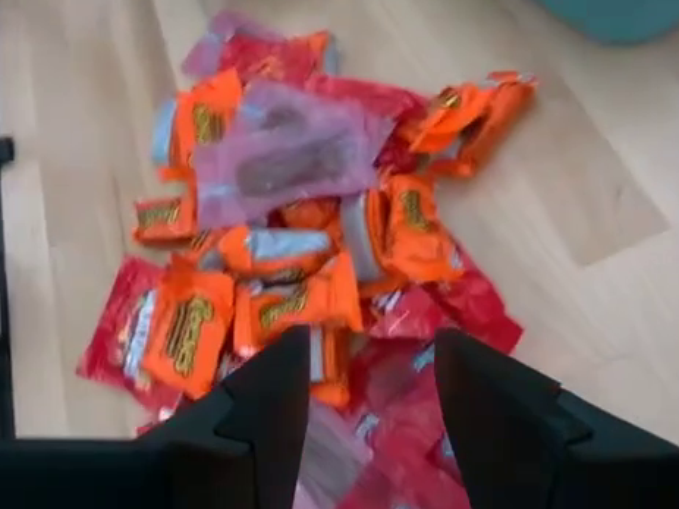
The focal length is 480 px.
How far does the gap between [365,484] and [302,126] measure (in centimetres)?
20.6

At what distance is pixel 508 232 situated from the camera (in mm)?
263

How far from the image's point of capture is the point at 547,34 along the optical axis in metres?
0.29

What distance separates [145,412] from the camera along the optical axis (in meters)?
0.29

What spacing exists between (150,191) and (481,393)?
32.6 cm

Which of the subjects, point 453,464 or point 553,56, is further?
point 553,56

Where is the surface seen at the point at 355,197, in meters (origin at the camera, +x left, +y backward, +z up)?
(-0.009, -0.272, 0.032)

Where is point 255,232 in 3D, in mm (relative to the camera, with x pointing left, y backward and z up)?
(49, -278, 13)

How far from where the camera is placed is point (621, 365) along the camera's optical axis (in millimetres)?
227

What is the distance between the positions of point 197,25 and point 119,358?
0.906ft

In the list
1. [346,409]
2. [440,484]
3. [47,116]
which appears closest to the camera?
[440,484]

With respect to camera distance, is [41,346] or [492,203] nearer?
[492,203]

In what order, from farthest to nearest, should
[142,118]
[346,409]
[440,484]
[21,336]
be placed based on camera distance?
[142,118]
[21,336]
[346,409]
[440,484]

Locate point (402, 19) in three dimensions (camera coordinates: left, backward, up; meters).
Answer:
(-0.044, -0.331, 0.163)

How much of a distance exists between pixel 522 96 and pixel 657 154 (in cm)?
7.6

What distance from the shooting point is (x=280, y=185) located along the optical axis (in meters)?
0.28

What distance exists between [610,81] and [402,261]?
164 mm

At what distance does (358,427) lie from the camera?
0.25 meters

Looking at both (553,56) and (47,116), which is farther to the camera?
(47,116)

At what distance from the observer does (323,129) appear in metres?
0.29

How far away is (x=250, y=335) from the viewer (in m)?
0.26

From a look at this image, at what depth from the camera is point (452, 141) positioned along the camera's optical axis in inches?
10.52

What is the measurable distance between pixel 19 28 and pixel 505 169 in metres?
0.50
